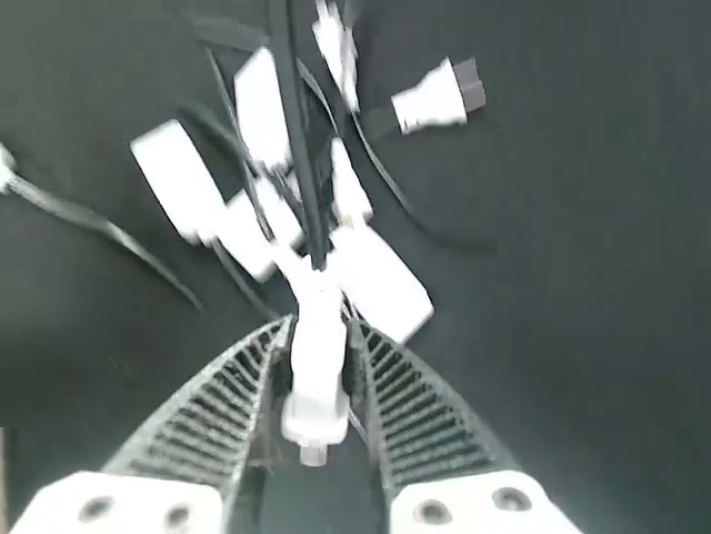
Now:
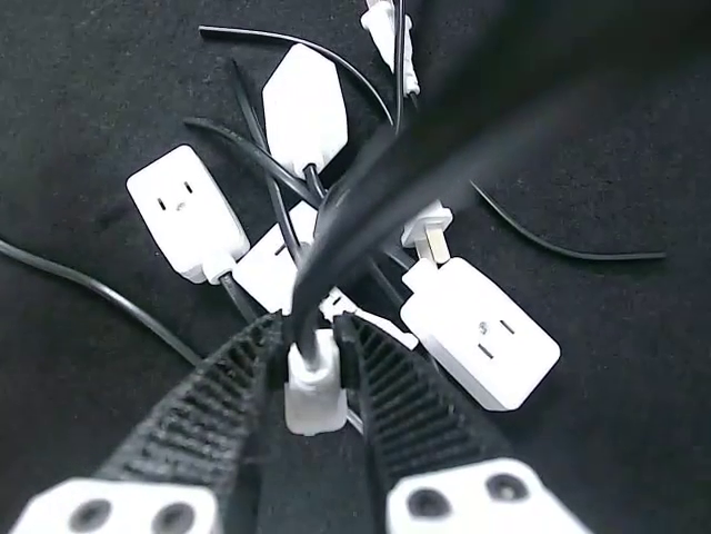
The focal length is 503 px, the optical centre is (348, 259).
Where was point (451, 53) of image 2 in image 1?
[378, 71]
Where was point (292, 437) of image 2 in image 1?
hidden
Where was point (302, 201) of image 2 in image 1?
[265, 179]
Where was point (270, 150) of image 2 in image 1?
[242, 139]
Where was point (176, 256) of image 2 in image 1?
[174, 213]
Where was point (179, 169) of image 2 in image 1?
[175, 149]
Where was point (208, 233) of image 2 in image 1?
[198, 198]
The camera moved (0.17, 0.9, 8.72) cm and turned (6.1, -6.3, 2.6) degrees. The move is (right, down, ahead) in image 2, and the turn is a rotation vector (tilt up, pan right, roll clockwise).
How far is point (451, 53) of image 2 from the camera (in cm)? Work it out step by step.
In image 1: (378, 71)
Lens distortion: small
With the camera's turn undone = (378, 71) rotated by (-6.1, 6.3, -2.6) degrees = (425, 126)
Parallax in y = 126 - 53 = 73 px
Pixels from centre = 126 - 259 = -133 px
Depth = (focal length × move down - pixels from centre × move ahead) / parallax = (503 × 0.9 - (-133) × 8.72) / 73 = (452.7 - (-1159.76)) / 73 = 1612.46 / 73 = 22.1 cm
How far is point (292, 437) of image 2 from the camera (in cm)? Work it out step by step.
In image 1: hidden, so can't triangulate
Depth ≈ 18.2 cm
